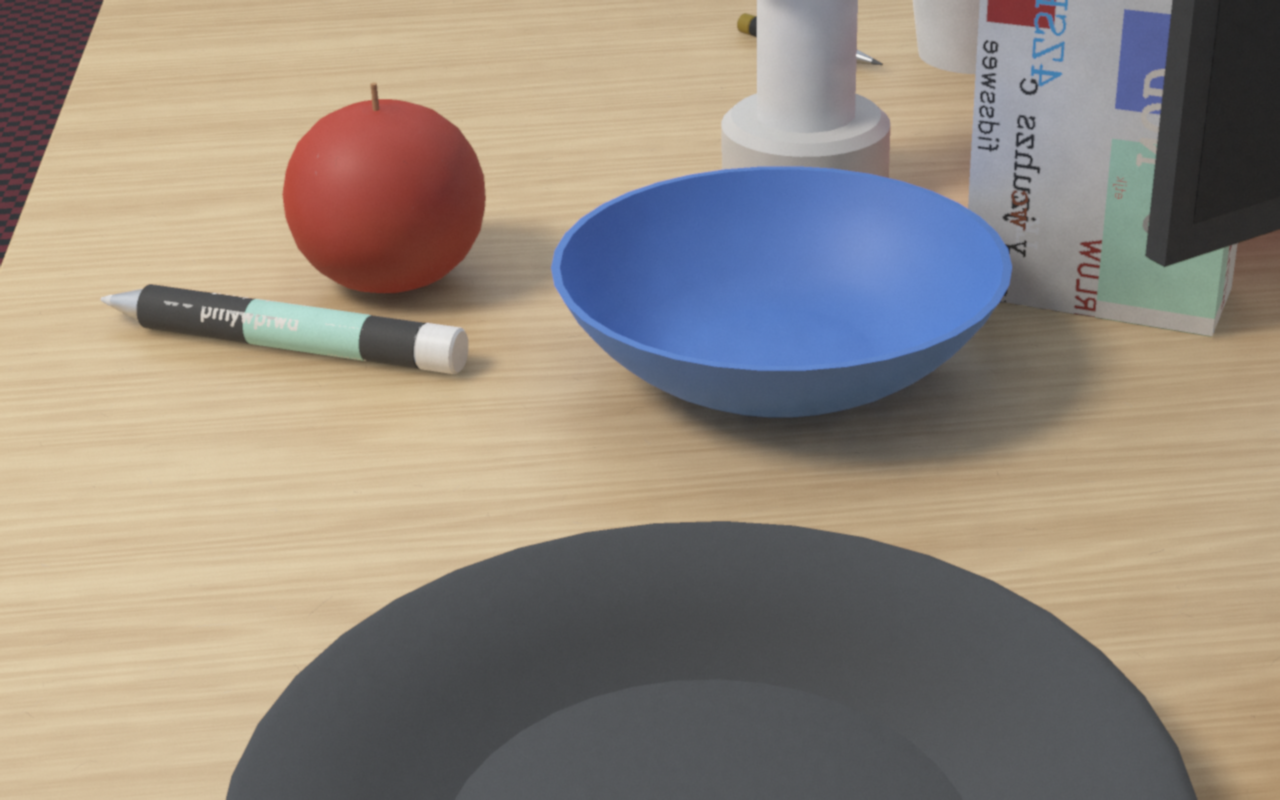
The distance between the lens and the point at 20,221 is 846 millimetres.
Of the bowl at 781,285 and the point at 285,1, the one in front from the camera's view is the bowl at 781,285.
The distance between the lens and the marker at 296,327 is 730 millimetres.
Out of the point at 805,644 and the point at 941,1, the one further from the camera is the point at 941,1.
The point at 168,311 appears at a camera distance of 745 millimetres.
The marker at 296,327 lies at a distance from the bowl at 781,285 of about 180 millimetres.
Between the point at 1025,258 and the point at 906,690, the one closer to the camera is the point at 906,690.
